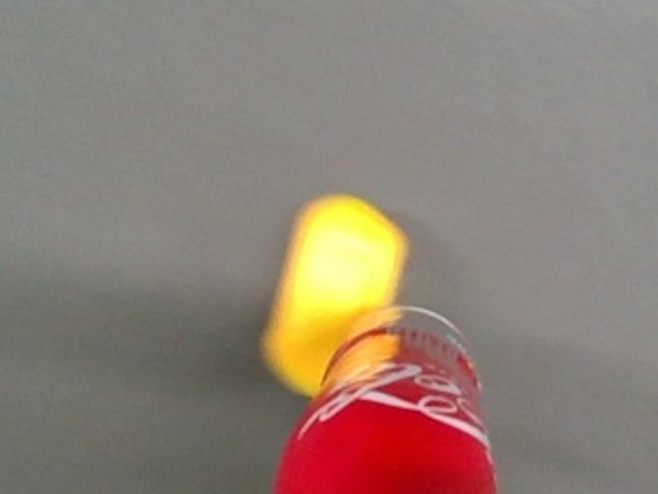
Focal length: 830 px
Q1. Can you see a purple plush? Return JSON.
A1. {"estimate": false}

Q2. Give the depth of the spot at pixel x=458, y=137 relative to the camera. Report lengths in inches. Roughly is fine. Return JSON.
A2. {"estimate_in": 14}

